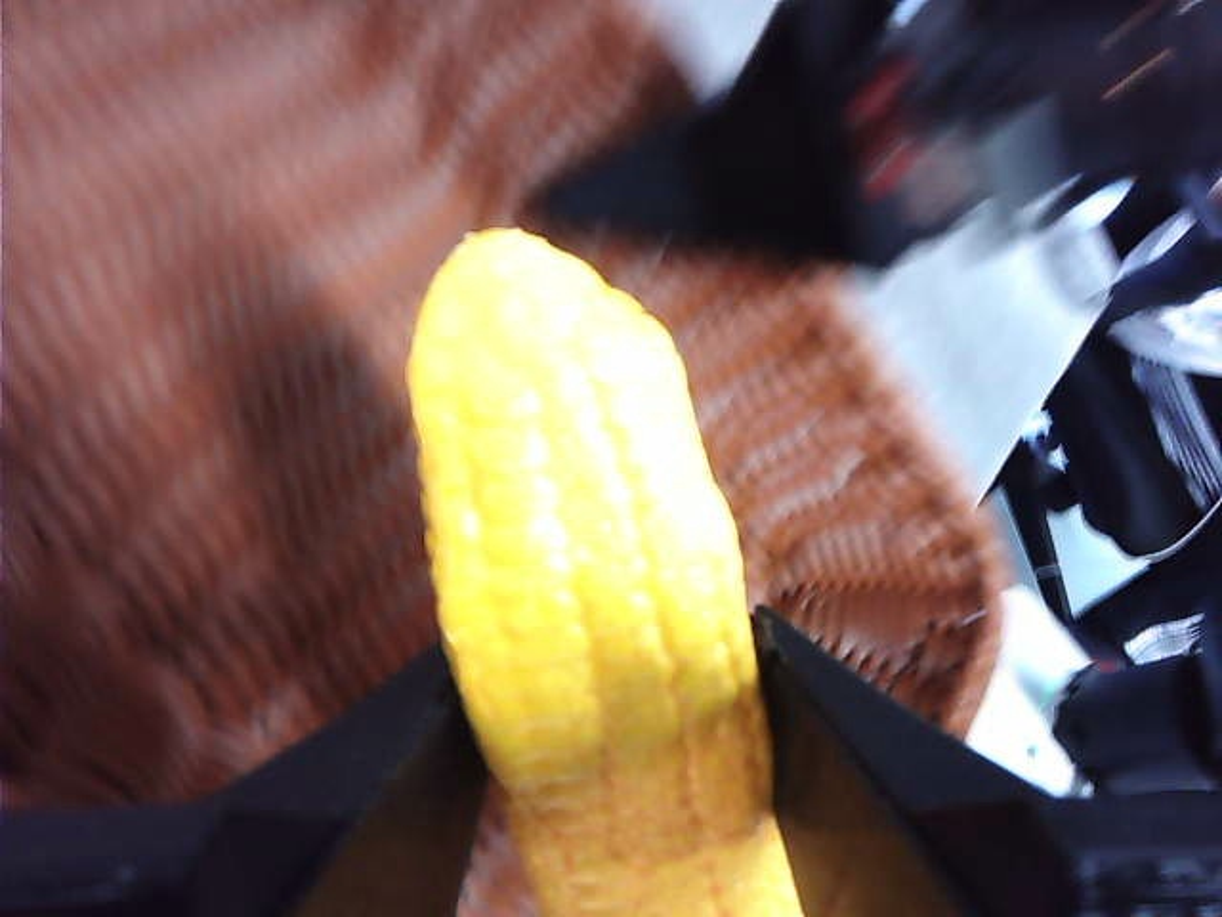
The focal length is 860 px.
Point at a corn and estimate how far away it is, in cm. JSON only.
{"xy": [585, 595], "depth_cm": 11.4}
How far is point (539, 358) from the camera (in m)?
0.11
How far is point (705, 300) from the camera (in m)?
0.28
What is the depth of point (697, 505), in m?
0.12
